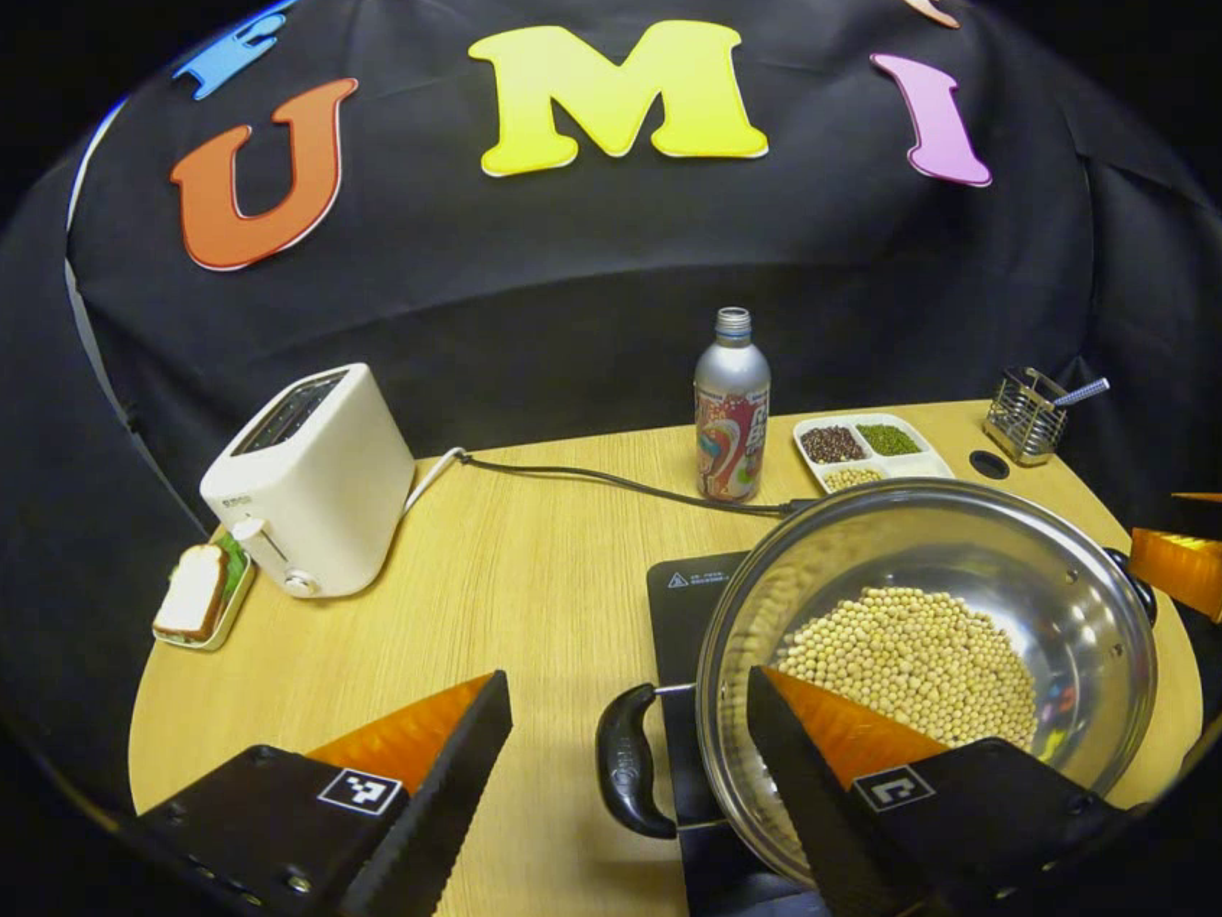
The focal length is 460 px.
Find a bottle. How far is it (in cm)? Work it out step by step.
Pixel: (733, 410)
Endpoints: (694, 405), (769, 405)
Apparent span = 769 − 694 = 75 px
Real span ≈ 6.0 cm
Distance = focal length × real span / apparent span = 460 × 6.0 / 75 = 36.8 cm
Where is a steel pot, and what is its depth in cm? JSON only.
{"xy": [1014, 566], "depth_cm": 21.4}
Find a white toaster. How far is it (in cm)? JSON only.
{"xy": [309, 478], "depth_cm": 29.5}
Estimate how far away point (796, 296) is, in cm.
54.9
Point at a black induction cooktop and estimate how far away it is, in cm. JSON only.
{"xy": [679, 595], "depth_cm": 28.8}
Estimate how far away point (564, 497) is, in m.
0.451
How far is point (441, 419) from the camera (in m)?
0.596
